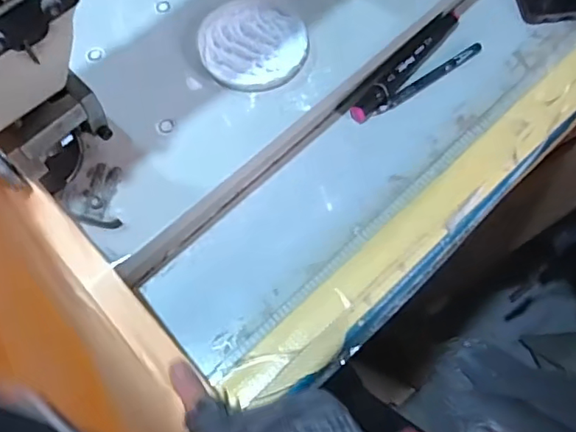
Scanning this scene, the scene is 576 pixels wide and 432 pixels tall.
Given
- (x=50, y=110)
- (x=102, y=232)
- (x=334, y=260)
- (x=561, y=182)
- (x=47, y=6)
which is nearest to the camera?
(x=47, y=6)

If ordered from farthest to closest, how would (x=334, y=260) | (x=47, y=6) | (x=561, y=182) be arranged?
1. (x=561, y=182)
2. (x=334, y=260)
3. (x=47, y=6)

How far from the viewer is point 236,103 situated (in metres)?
0.46

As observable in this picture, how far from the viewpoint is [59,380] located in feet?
1.19

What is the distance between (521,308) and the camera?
1.19 metres

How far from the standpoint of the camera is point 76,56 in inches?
18.79

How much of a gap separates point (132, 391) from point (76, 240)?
11.7 centimetres

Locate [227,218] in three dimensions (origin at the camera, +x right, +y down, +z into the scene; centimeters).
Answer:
(-5.2, 0.1, 47.9)

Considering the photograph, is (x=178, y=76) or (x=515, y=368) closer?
(x=178, y=76)

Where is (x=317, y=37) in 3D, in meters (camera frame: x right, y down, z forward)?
(0.025, -0.155, 0.480)

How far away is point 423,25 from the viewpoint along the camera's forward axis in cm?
51.2

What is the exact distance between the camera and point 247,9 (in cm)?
49.3

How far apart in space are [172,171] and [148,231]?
5.2 centimetres

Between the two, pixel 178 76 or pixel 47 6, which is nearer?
pixel 47 6

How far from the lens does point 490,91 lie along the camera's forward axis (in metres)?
0.52

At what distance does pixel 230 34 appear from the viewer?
19.03 inches

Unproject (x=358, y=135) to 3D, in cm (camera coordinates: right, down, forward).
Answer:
(6.3, -7.3, 50.7)

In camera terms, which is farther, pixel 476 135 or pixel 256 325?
pixel 476 135

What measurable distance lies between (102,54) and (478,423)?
3.207ft

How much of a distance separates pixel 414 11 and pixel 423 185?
0.15 meters

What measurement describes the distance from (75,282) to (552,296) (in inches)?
41.71

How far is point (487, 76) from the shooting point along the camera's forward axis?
0.53m

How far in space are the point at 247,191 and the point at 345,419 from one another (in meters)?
0.21
